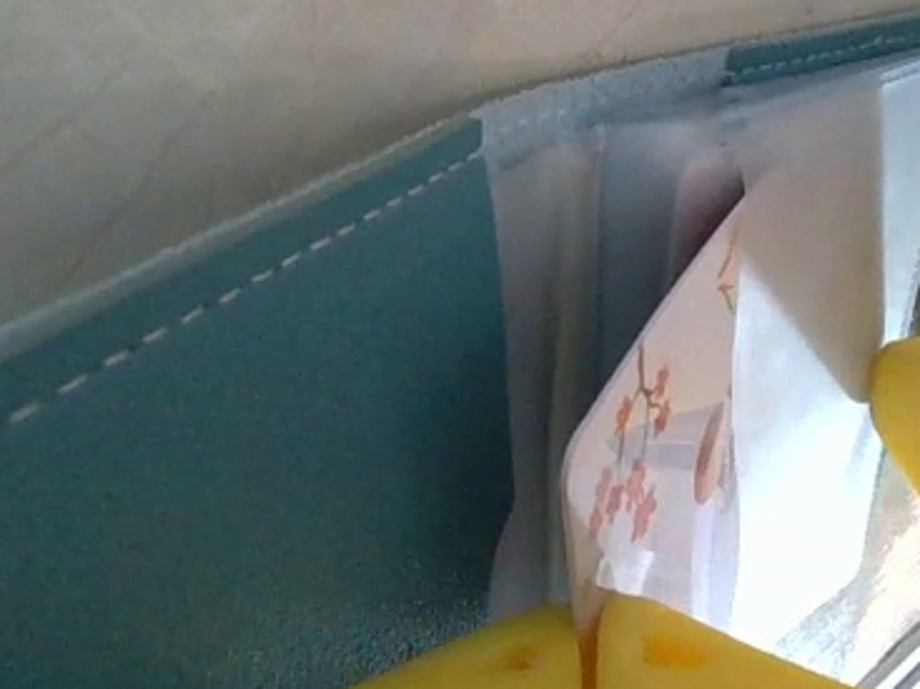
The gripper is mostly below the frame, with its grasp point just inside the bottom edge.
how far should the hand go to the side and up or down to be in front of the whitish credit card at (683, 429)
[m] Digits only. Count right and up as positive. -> [0.011, 0.009]
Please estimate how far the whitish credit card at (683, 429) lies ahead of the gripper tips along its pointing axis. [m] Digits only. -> 0.025
